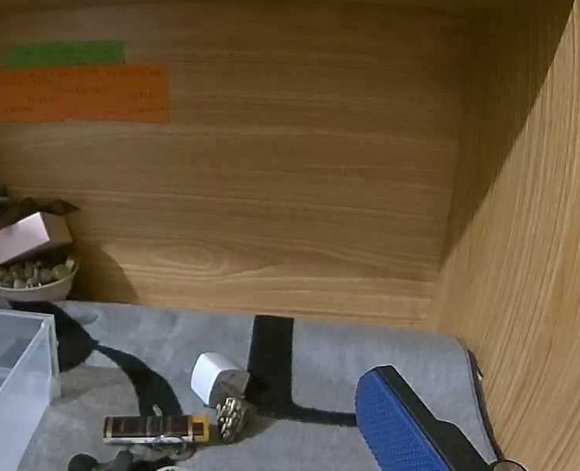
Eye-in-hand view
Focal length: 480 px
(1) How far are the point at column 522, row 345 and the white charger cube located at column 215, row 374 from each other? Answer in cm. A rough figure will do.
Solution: roughly 25 centimetres
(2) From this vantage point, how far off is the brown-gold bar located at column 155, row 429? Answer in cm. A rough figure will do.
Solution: roughly 32 centimetres
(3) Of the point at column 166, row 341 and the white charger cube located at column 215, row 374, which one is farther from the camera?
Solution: the point at column 166, row 341
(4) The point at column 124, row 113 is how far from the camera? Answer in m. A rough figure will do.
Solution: roughly 0.49 metres
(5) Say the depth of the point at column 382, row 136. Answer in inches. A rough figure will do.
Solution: roughly 20 inches
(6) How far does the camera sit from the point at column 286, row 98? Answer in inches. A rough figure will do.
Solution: roughly 19 inches
